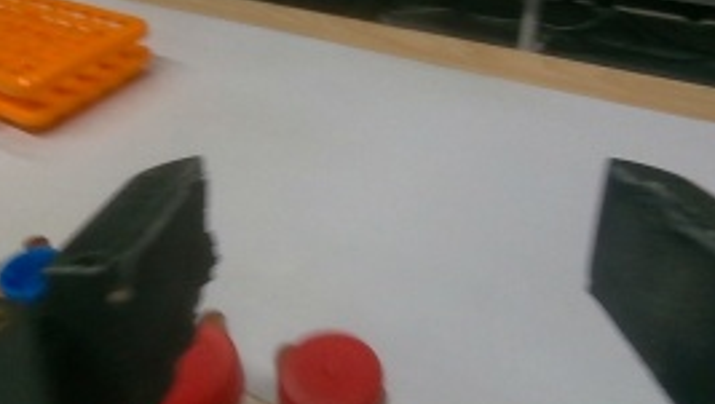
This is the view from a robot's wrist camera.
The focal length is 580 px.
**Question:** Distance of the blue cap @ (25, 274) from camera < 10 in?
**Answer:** Yes

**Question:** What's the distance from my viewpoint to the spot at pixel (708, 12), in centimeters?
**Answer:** The spot at pixel (708, 12) sits about 190.2 cm away.

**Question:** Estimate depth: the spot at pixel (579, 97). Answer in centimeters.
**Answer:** That's 44.4 cm.

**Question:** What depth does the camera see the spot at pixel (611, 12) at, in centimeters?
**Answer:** Around 203.7 cm.

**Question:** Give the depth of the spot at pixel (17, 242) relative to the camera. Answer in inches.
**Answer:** 13.1 in, roughly.

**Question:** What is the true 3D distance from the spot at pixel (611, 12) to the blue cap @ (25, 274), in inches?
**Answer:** Straight line: 88.2 in.

